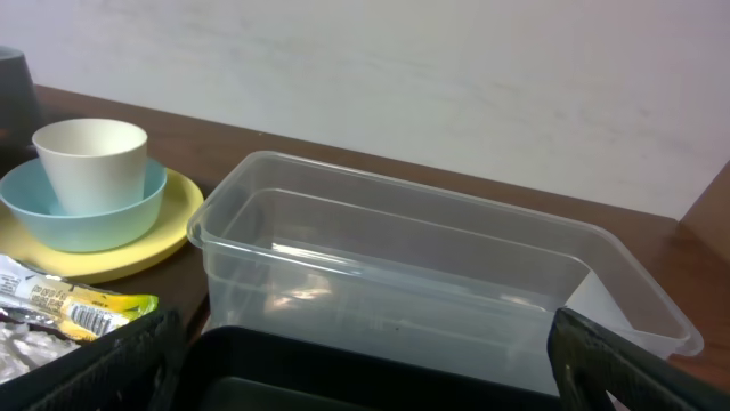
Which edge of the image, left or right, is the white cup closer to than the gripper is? left
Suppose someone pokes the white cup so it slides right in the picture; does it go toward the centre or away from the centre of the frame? toward the centre
